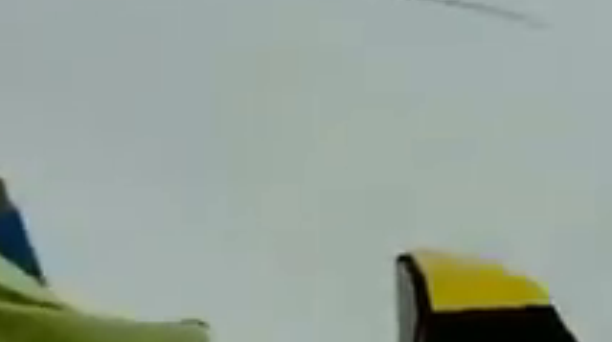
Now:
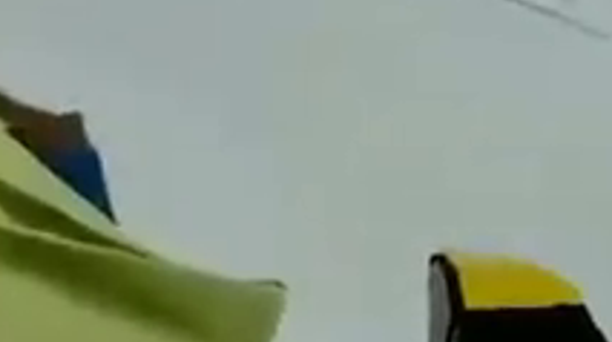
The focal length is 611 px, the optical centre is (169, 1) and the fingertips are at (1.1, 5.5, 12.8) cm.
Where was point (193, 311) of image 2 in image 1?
out of view
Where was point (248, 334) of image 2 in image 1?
out of view
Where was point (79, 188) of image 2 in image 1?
[1, 250]
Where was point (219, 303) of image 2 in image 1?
out of view
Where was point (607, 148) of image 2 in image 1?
[551, 133]
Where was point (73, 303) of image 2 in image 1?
out of view
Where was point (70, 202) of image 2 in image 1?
out of view
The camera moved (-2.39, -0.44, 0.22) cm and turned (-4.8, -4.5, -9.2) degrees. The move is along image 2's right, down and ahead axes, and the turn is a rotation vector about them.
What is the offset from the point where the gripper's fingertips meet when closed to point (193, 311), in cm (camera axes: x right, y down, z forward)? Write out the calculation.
Match in image 1: out of view, so can't triangulate
Estimated depth: about 16.3 cm
Right of the camera: about 0.7 cm
Down from the camera: about 9.2 cm
From the fingertips = (right, down, depth) - fingertips = (0.7, 9.2, 16.3) - (1.1, 5.5, 12.8) = (-0.4, 3.7, 3.5) cm
Between the fingers? no
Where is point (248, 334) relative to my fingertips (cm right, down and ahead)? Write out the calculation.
Match in image 1: out of view, so can't triangulate
Estimated depth: about 15.9 cm
Right of the camera: about 2.3 cm
Down from the camera: about 9.8 cm
From the fingertips = (right, down, depth) - fingertips = (2.3, 9.8, 15.9) - (1.1, 5.5, 12.8) = (1.2, 4.3, 3.1) cm
Between the fingers? no
